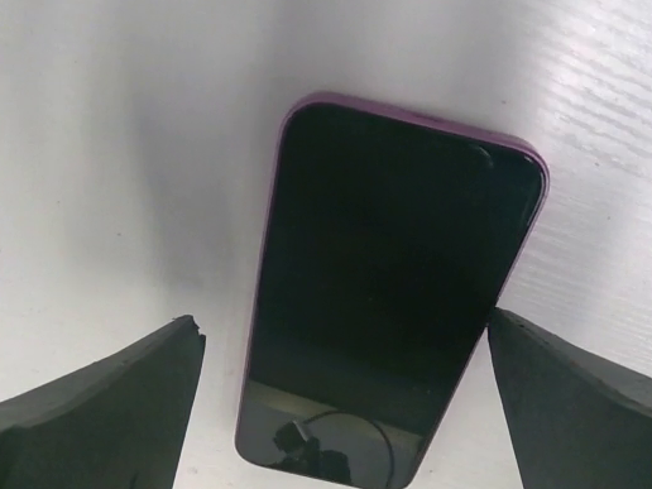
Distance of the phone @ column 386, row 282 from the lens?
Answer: Roughly 0.145 m.
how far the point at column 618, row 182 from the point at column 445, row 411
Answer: Straight line: 0.094 m.
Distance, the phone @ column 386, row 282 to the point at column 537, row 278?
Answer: About 0.046 m, straight-line.
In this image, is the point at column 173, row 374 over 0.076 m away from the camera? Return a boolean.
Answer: True
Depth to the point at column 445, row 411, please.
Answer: 0.170 m or so.
